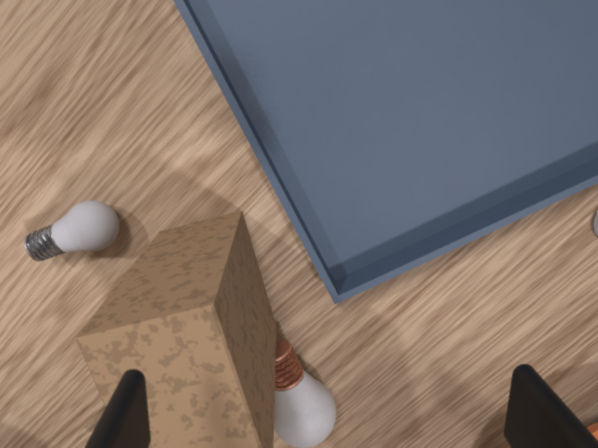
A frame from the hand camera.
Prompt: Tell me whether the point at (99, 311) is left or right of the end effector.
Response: left

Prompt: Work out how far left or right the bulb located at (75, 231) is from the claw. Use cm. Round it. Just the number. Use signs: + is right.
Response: -10

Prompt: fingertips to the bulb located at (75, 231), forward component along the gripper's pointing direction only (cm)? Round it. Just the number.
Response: 11

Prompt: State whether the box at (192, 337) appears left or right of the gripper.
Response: left

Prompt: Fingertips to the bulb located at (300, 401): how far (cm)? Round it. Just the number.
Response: 13

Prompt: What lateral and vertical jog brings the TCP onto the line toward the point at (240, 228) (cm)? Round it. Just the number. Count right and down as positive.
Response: (-3, +0)

